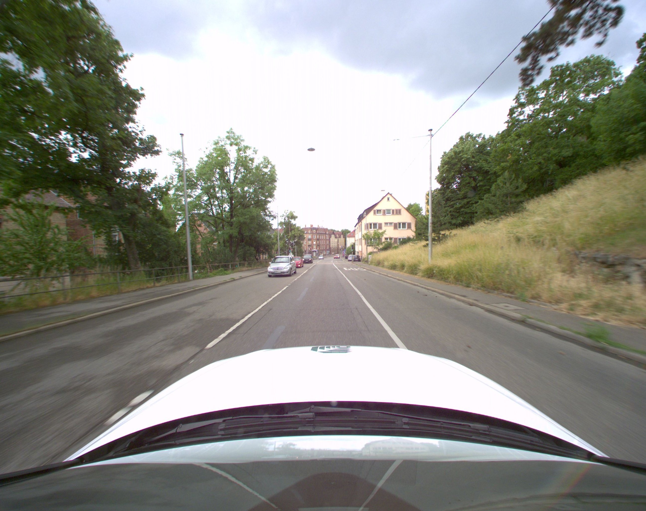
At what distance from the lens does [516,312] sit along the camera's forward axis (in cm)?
605

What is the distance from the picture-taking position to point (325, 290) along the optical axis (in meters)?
10.4

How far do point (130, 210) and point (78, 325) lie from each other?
359 inches

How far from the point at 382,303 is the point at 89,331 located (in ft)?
24.4

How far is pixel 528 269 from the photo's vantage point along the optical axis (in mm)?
7752

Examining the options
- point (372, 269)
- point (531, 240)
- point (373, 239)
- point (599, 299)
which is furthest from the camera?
point (373, 239)

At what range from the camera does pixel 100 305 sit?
25.9ft

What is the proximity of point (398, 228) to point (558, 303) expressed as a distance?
4291 centimetres

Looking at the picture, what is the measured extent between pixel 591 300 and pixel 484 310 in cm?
213

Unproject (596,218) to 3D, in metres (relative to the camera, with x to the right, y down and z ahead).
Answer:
(9.99, -1.31, 8.97)

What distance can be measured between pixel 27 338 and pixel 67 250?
1603 centimetres

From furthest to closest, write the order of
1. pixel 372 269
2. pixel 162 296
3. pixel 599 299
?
pixel 372 269 > pixel 162 296 > pixel 599 299

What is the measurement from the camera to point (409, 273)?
17.5 metres

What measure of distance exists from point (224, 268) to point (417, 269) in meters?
17.0

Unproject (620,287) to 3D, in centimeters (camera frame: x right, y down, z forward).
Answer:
(703, 80, 579)

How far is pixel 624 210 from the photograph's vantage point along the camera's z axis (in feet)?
28.4

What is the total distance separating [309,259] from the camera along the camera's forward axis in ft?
156

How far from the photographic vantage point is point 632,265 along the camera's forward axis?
21.3 feet

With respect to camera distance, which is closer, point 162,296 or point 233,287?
point 162,296

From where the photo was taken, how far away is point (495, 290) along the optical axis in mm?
8539

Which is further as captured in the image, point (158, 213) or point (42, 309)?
point (158, 213)

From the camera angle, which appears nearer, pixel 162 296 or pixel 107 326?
pixel 107 326

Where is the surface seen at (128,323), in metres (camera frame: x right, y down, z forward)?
(-4.92, 1.70, 5.98)
